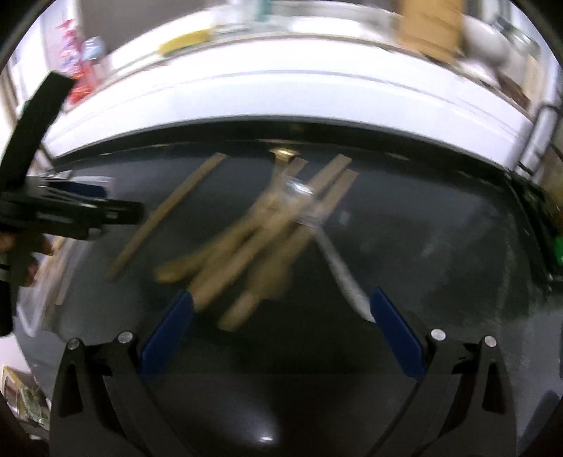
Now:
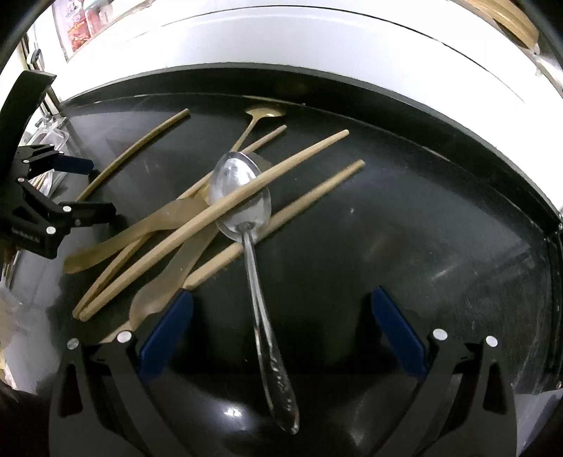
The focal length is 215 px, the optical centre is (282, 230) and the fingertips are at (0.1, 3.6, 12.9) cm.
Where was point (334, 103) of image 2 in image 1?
[331, 138]
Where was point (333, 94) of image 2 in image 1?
[330, 133]
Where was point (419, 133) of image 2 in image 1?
[387, 146]
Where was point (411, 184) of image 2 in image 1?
[391, 183]
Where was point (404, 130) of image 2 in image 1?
[378, 146]
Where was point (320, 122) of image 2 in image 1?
[325, 153]
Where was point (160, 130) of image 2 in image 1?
[202, 174]
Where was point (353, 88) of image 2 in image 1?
[342, 127]
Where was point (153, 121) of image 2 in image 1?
[187, 166]
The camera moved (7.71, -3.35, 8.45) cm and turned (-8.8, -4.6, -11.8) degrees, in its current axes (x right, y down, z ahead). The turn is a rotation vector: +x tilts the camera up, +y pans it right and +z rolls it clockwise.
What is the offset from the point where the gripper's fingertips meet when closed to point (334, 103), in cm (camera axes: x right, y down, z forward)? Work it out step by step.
In image 1: (331, 138)
Lens distortion: noticeable, but triangulation still works here
Corrected for the turn = (331, 138) rotated by (8.8, 4.6, 11.8) degrees = (378, 109)
Shift in x = 378 - 334 = 44 px
Pixels from centre = 378 - 282 = 96 px
Depth = (focal length * move right - pixels from centre * move ahead) / shift = (215 * 7.71 - 96 * 8.45) / 44 = (1657.65 - 811.2) / 44 = 846.45 / 44 = 19.2 cm
Right of the camera ≈ 5.5 cm
Down from the camera ≈ -13.3 cm
From the fingertips = (right, down, depth) - fingertips = (5.5, -13.3, 19.2) - (0.1, 3.6, 12.9) = (5.4, -16.9, 6.3) cm
Is that point where the fingertips would close? no
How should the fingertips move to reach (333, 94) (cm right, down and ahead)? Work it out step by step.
In image 1: (330, 133)
Lens distortion: noticeable, but triangulation still works here
Corrected for the turn = (330, 133) rotated by (8.8, 4.6, 11.8) degrees = (378, 102)
Shift in x = 378 - 333 = 45 px
Pixels from centre = 378 - 282 = 96 px
Depth = (focal length * move right - pixels from centre * move ahead) / shift = (215 * 7.71 - 96 * 8.45) / 45 = (1657.65 - 811.2) / 45 = 846.45 / 45 = 18.8 cm
Right of the camera ≈ 5.3 cm
Down from the camera ≈ -14.2 cm
From the fingertips = (right, down, depth) - fingertips = (5.3, -14.2, 18.8) - (0.1, 3.6, 12.9) = (5.2, -17.8, 5.9) cm
Is that point where the fingertips would close? no
